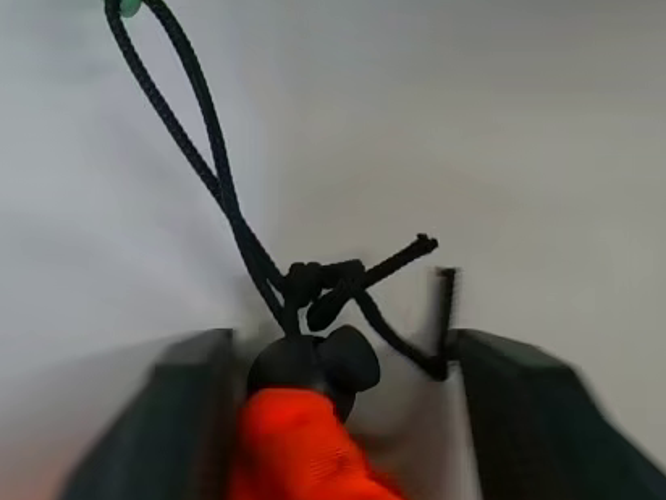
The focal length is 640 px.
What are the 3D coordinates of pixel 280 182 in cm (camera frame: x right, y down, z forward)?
(-1.0, -1.2, 11.8)

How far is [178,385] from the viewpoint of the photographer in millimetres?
84

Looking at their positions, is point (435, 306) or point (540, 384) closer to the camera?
point (540, 384)

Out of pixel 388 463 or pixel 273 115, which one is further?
pixel 273 115

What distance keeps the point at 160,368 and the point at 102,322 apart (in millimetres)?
18

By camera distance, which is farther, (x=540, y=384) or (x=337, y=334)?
(x=337, y=334)

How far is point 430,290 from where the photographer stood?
0.113 m

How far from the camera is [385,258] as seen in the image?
11.4 centimetres

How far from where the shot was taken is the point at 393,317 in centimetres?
10.9

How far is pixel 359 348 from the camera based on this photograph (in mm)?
108

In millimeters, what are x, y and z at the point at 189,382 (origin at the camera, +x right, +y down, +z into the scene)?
(-19, 18, 85)

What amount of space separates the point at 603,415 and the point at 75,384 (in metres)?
0.074

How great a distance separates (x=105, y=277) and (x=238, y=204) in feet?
0.083

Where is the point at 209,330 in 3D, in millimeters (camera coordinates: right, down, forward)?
(-20, 13, 102)

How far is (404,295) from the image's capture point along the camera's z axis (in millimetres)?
111

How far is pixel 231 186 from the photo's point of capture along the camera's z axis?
0.360ft

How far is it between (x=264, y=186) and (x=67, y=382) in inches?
1.89

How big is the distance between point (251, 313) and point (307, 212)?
22mm

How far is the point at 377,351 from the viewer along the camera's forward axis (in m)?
0.106

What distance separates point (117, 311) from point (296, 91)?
55 millimetres

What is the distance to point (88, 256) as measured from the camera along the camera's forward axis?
10.6cm
